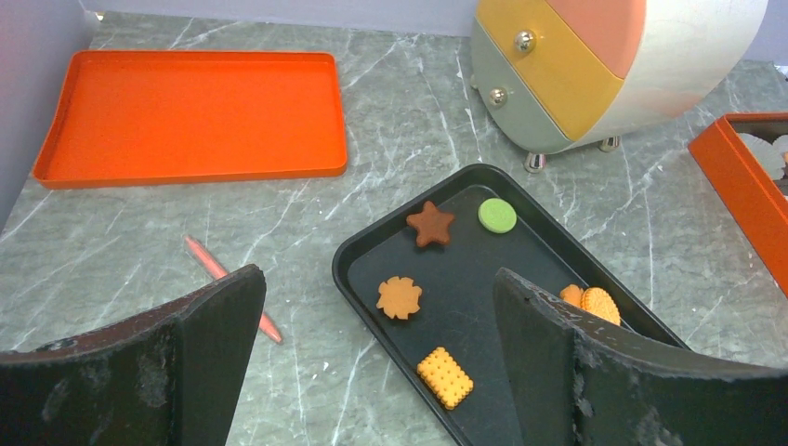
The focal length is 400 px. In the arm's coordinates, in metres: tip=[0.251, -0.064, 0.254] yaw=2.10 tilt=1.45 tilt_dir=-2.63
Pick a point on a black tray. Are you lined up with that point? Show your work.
Black tray: pixel (453, 271)
Where the gripper would land if lowered straight down: (344, 388)
Error right in the image ≈ 0.106 m
Error up in the image ≈ 0.120 m
Image right, in the arm's axes = (cos(yaw), sin(yaw)) = (cos(2.10), sin(2.10)) = (-0.505, 0.863)
Image up, in the arm's axes = (-sin(yaw), cos(yaw)) = (-0.863, -0.505)
Move = error right * image right + error up * image up = 0.106 * (-0.505, 0.863) + 0.120 * (-0.863, -0.505) = (-0.157, 0.031) m
Target = tip + move = (0.251, -0.064) + (-0.157, 0.031) = (0.094, -0.033) m
Distance to move = sqrt((-0.157)^2 + 0.031^2) = 0.160 m
Lined up (within 0.02 m)? 0.160 >= 0.02, so no
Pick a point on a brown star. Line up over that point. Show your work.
Brown star: pixel (430, 222)
Where the gripper would land if lowered straight down: (344, 388)
Error right in the image ≈ 0.079 m
Error up in the image ≈ 0.167 m
Image right, in the arm's axes = (cos(yaw), sin(yaw)) = (cos(2.10), sin(2.10)) = (-0.505, 0.863)
Image up, in the arm's axes = (-sin(yaw), cos(yaw)) = (-0.863, -0.505)
Move = error right * image right + error up * image up = 0.079 * (-0.505, 0.863) + 0.167 * (-0.863, -0.505) = (-0.184, -0.016) m
Target = tip + move = (0.251, -0.064) + (-0.184, -0.016) = (0.067, -0.080) m
Distance to move = sqrt((-0.184)^2 + (-0.016)^2) = 0.185 m
Lined up to begin with (within 0.02 m)? 0.185 >= 0.02, so no
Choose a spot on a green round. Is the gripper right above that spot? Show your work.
Green round: pixel (496, 211)
Where the gripper would land if lowered straight down: (344, 388)
Error right in the image ≈ 0.160 m
Error up in the image ≈ 0.195 m
Image right, in the arm's axes = (cos(yaw), sin(yaw)) = (cos(2.10), sin(2.10)) = (-0.505, 0.863)
Image up, in the arm's axes = (-sin(yaw), cos(yaw)) = (-0.863, -0.505)
Move = error right * image right + error up * image up = 0.160 * (-0.505, 0.863) + 0.195 * (-0.863, -0.505) = (-0.249, 0.040) m
Target = tip + move = (0.251, -0.064) + (-0.249, 0.040) = (0.002, -0.024) m
Distance to move = sqrt((-0.249)^2 + 0.040^2) = 0.252 m
Lined up (within 0.02 m)? 0.252 >= 0.02, so no
